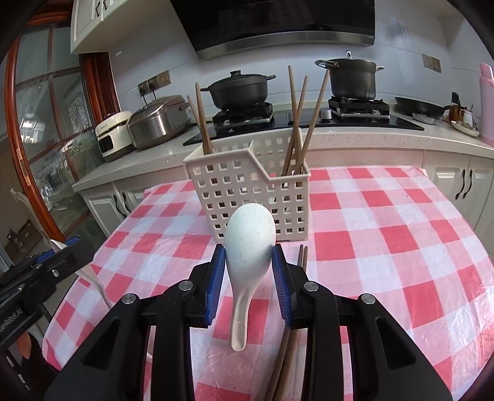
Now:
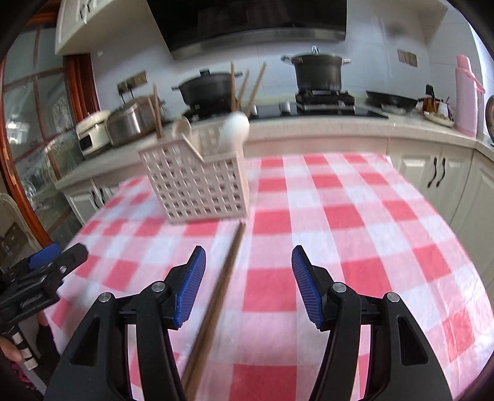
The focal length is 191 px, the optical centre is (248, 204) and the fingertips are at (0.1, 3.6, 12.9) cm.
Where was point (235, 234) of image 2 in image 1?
[298, 260]
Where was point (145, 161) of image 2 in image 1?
[194, 175]
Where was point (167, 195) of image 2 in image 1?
[219, 214]
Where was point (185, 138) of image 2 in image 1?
[249, 153]
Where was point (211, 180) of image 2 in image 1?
[275, 200]
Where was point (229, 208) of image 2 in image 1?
[290, 230]
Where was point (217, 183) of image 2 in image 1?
[281, 203]
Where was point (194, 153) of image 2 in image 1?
[259, 170]
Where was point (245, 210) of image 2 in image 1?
[307, 233]
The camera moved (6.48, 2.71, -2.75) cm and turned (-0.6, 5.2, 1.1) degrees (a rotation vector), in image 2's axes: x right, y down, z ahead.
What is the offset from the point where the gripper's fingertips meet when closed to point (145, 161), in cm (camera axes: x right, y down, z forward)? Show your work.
Match in image 1: (194, 175)
Lens distortion: too large to triangulate
Estimated depth: about 25.0 cm
Right of the camera: about -15.2 cm
Down from the camera: about -6.4 cm
From the fingertips = (right, down, depth) - fingertips = (-15.2, -6.4, 25.0) - (0.1, 3.6, 12.9) = (-15.3, -10.0, 12.1) cm
Between the fingers? no
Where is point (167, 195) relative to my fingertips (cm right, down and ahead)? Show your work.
Match in image 1: (219, 214)
Lens distortion: too large to triangulate
Estimated depth: about 28.4 cm
Right of the camera: about -12.8 cm
Down from the camera: about -1.4 cm
From the fingertips = (right, down, depth) - fingertips = (-12.8, -1.4, 28.4) - (0.1, 3.6, 12.9) = (-12.9, -5.0, 15.5) cm
Between the fingers? no
